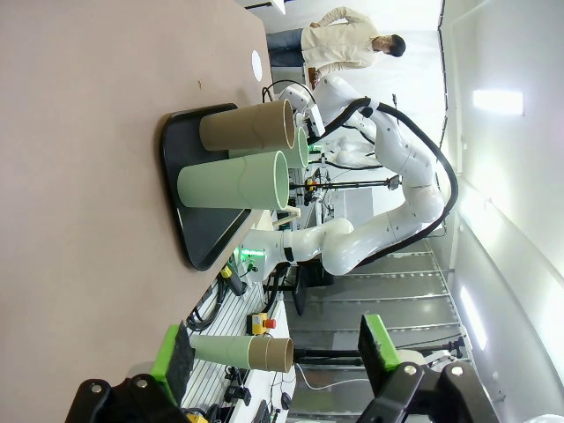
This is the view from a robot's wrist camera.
Between the point at (439, 260) and the point at (364, 57), the nearer to the camera turns out to be the point at (364, 57).
distance from the point at (519, 316) to the point at (238, 106) is roughly 2.8 meters
Of the point at (519, 316) and the point at (336, 298), the one with the larger depth is the point at (336, 298).
